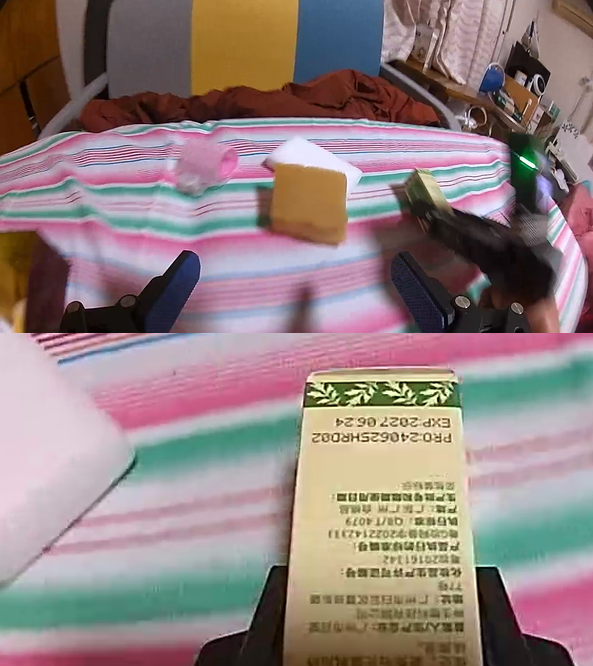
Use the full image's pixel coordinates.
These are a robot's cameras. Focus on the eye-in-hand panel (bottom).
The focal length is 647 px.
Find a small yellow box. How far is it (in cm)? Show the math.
Location: (385, 573)
Endpoints: (288, 561), (474, 561)
Apparent size = 474 - 288 = 186 px
Physical size ≈ 3.0 cm
Depth = focal length · physical size / apparent size = 647 · 3.0 / 186 = 10.4 cm
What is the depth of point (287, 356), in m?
0.191
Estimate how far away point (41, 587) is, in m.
0.147
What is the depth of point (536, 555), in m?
0.136
